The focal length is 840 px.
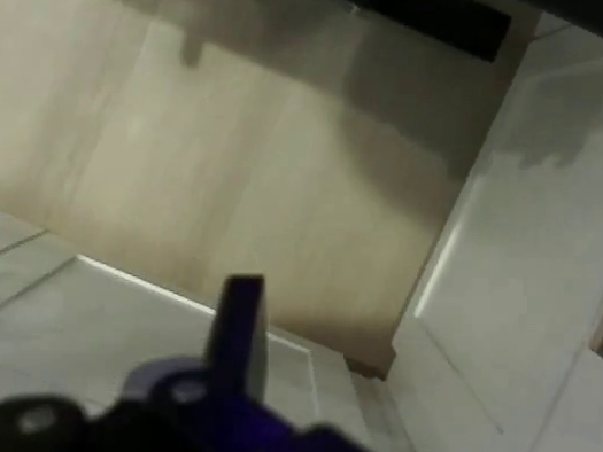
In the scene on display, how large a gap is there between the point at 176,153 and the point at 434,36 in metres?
0.43

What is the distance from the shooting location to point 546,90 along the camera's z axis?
40.01 inches

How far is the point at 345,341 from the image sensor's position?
4.342ft

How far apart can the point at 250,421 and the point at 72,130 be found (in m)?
1.24

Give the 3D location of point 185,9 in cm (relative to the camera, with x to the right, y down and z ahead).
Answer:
(-17.5, -32.9, 128.0)

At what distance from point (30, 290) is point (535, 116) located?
616 mm

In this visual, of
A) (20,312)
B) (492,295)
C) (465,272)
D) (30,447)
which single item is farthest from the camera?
(465,272)

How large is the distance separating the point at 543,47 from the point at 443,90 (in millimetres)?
213

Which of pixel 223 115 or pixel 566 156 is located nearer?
pixel 566 156

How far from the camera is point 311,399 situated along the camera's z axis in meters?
0.95

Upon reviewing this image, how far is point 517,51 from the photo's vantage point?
50.24 inches

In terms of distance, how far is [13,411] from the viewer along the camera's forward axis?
0.354 ft

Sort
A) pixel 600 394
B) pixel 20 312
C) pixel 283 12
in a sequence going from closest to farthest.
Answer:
pixel 600 394 < pixel 20 312 < pixel 283 12

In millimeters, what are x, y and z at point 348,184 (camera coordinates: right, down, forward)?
(74, -65, 1307)

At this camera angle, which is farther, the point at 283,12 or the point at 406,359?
the point at 283,12

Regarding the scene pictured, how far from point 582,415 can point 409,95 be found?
2.656ft

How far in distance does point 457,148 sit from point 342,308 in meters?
0.31

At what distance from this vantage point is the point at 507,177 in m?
1.03

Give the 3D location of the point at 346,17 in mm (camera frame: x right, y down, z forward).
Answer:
(69, -320, 1285)

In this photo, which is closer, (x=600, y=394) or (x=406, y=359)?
(x=600, y=394)

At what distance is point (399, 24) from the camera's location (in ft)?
4.20

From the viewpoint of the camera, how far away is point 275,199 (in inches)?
51.45

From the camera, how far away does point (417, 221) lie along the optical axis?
1312mm
